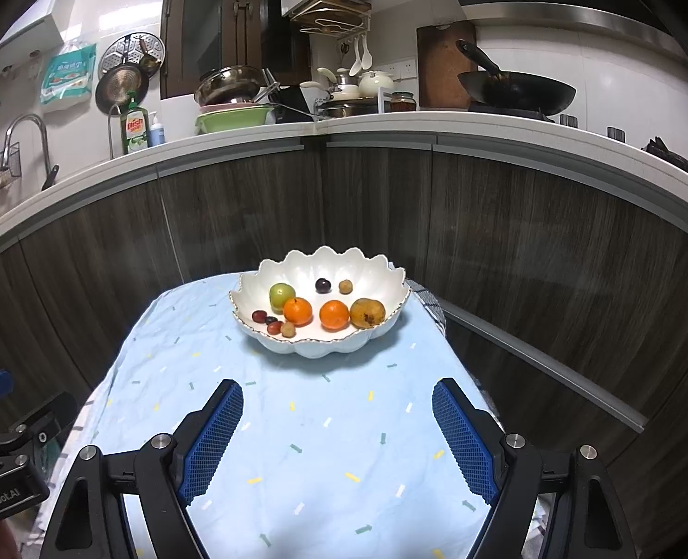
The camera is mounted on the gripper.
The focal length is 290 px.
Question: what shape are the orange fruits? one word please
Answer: round

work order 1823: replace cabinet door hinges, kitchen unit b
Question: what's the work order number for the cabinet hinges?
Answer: the work order number is 1823.

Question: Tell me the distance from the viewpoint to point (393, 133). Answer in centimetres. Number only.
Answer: 55.1

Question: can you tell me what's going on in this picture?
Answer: a two-fingered gripper is facing a white scalloped bowl of fruit on a cloth-covered table, with kitchen counters and cookware behind it.

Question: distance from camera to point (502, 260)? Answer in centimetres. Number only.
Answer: 45.2

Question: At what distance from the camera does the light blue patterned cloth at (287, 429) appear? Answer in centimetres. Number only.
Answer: 28.7

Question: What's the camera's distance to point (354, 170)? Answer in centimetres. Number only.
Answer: 68.4

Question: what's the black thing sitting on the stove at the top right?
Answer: it's a black frying pan or wok with a long handle.

